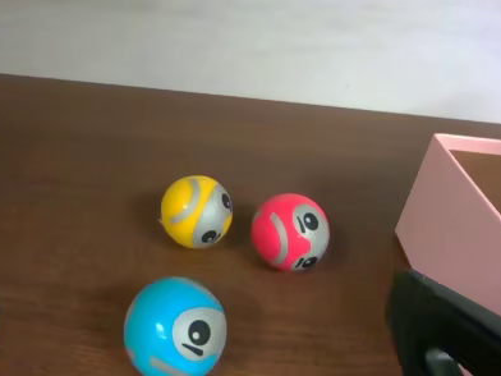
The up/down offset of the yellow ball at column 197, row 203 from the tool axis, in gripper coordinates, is 4 in down.
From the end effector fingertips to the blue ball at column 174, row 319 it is 5 in.
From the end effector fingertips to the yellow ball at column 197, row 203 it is 9 in.
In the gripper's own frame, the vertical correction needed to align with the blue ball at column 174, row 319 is 4 in down.
